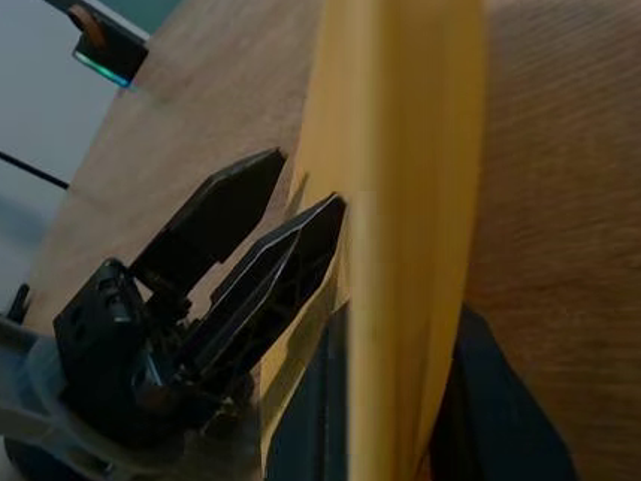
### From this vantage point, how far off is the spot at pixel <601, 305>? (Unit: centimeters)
12.8 centimeters

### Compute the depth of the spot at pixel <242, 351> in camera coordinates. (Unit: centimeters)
17.8 centimeters

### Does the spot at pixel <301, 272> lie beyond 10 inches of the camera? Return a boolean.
false

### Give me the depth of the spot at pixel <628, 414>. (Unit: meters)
0.113 meters

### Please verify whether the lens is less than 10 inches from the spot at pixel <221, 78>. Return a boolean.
false

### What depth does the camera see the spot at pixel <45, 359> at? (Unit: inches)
8.2 inches

